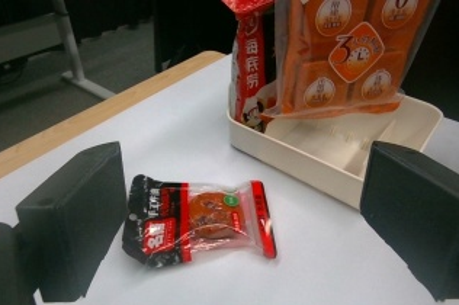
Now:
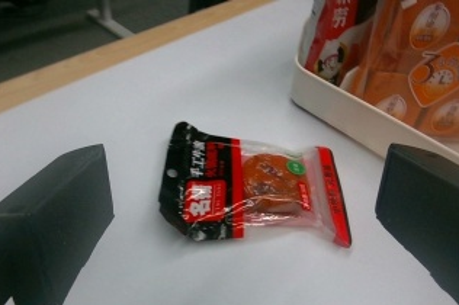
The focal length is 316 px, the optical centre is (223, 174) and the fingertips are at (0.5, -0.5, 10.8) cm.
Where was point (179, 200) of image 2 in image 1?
[139, 238]
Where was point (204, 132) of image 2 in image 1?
[159, 181]
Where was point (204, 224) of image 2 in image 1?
[158, 254]
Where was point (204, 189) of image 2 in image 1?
[158, 226]
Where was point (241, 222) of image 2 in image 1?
[188, 249]
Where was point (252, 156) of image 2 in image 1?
[196, 195]
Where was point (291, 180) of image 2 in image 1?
[226, 211]
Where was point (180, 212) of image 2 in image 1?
[140, 247]
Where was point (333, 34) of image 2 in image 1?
[250, 93]
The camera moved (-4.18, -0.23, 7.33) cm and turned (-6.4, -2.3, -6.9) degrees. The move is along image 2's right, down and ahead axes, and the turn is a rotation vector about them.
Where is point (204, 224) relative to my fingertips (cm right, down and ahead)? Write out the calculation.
Match in image 1: (158, 254)
Lens distortion: small
With the camera's turn undone = (158, 254) rotated by (6.4, 2.3, 6.9) degrees = (166, 210)
Shift in x = 166 − 204 = -38 px
Pixels from centre = 166 − 223 = -57 px
Depth = (focal length × move right − pixels from centre × move ahead) / shift = (316 × (-4.18) − (-57) × 7.33) / (-38) = (-1320.88 − (-417.81)) / (-38) = -903.07 / (-38) = 23.8 cm
Right of the camera = (x − centre x) × depth / focal length = (204 − 223) × 23.8 / 316 = -1.4 cm
Down from the camera = (y − centre y) × depth / focal length = (224 − 174) × 23.8 / 316 = 3.8 cm
From the fingertips = (right, down, depth) − fingertips = (-1.4, 3.8, 23.8) − (0.5, -0.5, 10.8) = (-1.9, 4.3, 13.0) cm
Between the fingers? no
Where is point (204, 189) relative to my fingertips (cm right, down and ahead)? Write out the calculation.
Match in image 1: (158, 226)
Lens distortion: small
With the camera's turn undone = (158, 226) rotated by (6.4, 2.3, 6.9) degrees = (168, 183)
Shift in x = 168 − 204 = -36 px
Pixels from centre = 168 − 223 = -55 px
Depth = (focal length × move right − pixels from centre × move ahead) / shift = (316 × (-4.18) − (-55) × 7.33) / (-36) = (-1320.88 − (-403.15)) / (-36) = -917.73 / (-36) = 25.5 cm
Right of the camera = (x − centre x) × depth / focal length = (204 − 223) × 25.5 / 316 = -1.5 cm
Down from the camera = (y − centre y) × depth / focal length = (189 − 174) × 25.5 / 316 = 1.2 cm
From the fingertips = (right, down, depth) − fingertips = (-1.5, 1.2, 25.5) − (0.5, -0.5, 10.8) = (-2.0, 1.7, 14.7) cm
Between the fingers? no
